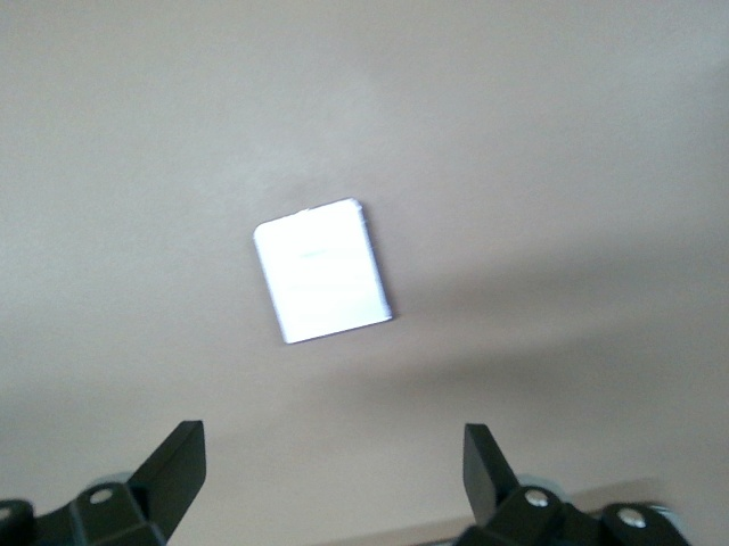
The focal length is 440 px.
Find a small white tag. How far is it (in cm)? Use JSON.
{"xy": [314, 250], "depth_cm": 31.1}
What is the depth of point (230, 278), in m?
0.318
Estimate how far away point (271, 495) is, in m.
0.334
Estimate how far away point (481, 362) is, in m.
0.308
